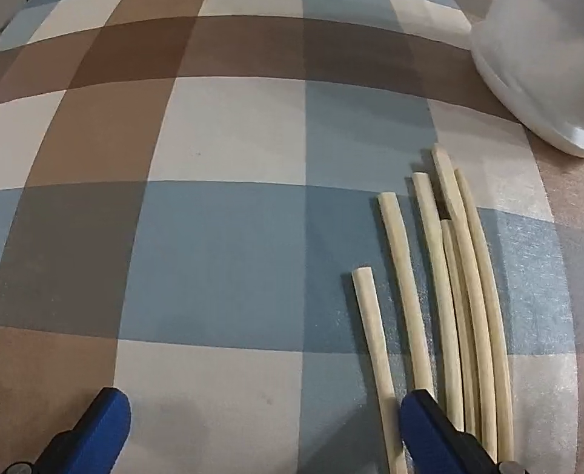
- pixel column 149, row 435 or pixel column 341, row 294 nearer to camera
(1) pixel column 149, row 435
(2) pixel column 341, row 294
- 1
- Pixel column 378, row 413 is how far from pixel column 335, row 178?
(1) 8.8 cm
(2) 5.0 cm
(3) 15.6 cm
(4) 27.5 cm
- 1
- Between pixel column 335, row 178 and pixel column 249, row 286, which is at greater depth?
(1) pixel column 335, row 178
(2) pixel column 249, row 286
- 1
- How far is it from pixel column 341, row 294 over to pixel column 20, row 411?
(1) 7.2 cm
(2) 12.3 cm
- 2
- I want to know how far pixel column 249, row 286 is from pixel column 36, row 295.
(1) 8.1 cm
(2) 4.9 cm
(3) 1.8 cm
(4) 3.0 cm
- 1
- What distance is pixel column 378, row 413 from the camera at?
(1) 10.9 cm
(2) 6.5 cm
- 1
